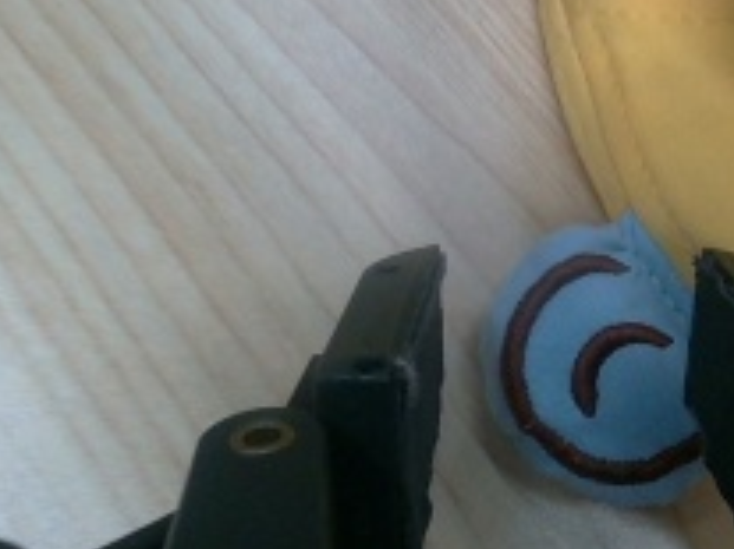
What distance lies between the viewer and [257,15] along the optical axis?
0.14m

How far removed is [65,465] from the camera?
0.387 feet

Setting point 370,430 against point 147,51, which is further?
point 147,51

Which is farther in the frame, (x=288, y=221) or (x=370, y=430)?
(x=288, y=221)

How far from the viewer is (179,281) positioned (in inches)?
5.01

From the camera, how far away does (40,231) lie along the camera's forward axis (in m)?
0.13

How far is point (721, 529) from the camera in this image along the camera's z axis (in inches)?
4.85

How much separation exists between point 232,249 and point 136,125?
0.086 feet

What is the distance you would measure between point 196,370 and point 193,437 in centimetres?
1.0

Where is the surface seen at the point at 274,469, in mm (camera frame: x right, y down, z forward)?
(-7, 16, 67)

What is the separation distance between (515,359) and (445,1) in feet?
0.23

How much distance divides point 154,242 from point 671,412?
88 mm

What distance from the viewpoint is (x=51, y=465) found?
4.63 inches

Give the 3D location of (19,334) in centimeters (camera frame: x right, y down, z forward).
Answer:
(-5.0, 0.9, 12.3)

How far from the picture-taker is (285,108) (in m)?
0.14

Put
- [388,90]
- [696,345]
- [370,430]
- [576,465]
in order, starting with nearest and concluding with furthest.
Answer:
[370,430]
[696,345]
[576,465]
[388,90]

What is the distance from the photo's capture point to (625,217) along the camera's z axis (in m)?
0.13

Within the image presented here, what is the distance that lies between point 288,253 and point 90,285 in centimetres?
3.0

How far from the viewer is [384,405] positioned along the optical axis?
2.83 inches

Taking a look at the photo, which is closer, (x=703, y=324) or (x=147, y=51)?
(x=703, y=324)

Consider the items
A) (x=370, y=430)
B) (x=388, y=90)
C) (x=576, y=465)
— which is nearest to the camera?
(x=370, y=430)

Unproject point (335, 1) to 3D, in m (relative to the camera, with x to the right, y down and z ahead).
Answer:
(-0.005, -0.050, 0.145)

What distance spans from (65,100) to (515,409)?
0.289 feet
